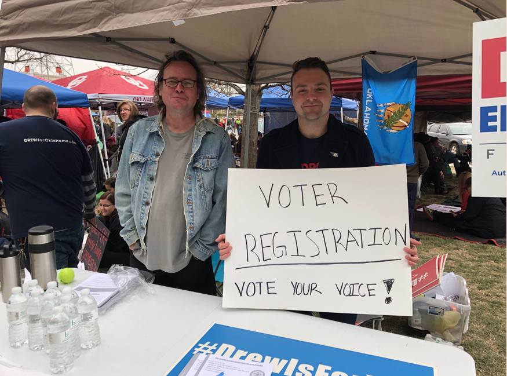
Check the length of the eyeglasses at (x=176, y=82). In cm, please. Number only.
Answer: 13.8
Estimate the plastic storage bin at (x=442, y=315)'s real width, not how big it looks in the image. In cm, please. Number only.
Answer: 37.0
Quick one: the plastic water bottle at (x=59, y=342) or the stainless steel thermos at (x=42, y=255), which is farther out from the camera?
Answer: stainless steel thermos
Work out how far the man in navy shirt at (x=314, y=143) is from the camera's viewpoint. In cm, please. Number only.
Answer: 173.9
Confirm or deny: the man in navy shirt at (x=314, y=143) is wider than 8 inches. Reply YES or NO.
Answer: YES
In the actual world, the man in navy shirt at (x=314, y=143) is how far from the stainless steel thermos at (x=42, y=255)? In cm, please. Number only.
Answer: 115.7
